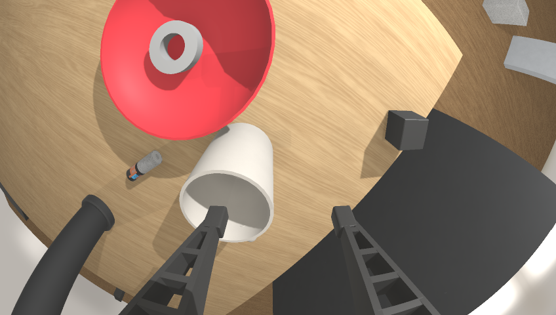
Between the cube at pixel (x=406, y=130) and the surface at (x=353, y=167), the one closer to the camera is the cube at pixel (x=406, y=130).
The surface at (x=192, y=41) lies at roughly 17.6 cm from the camera.
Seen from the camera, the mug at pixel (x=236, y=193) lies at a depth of 24.5 cm.
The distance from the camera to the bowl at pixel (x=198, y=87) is 21.6 cm.
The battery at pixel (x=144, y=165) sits 24.4 cm from the camera.
